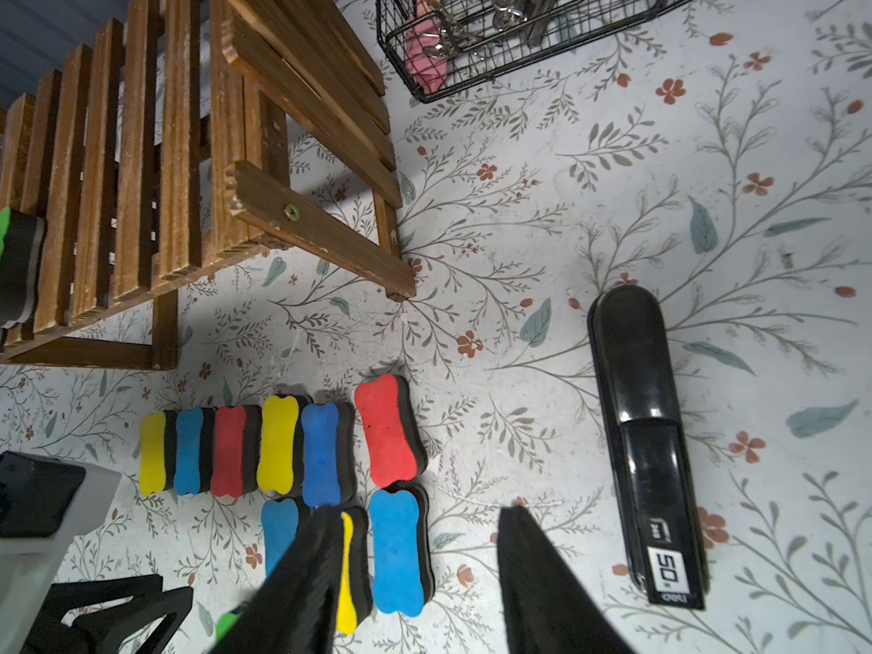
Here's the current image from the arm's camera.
The arm's lateral step to align the jaws with the blue eraser at pixel (x=329, y=487) is 2.8 inches left.
To be in line with the yellow eraser at pixel (x=280, y=468), the fingertips should slide 4.7 inches left.
Measured along the approach axis, the fingertips are short of the yellow eraser at pixel (x=280, y=468) by 6.3 inches.
Measured along the approach axis, the fingertips are short of the blue eraser at pixel (x=329, y=487) by 5.4 inches.
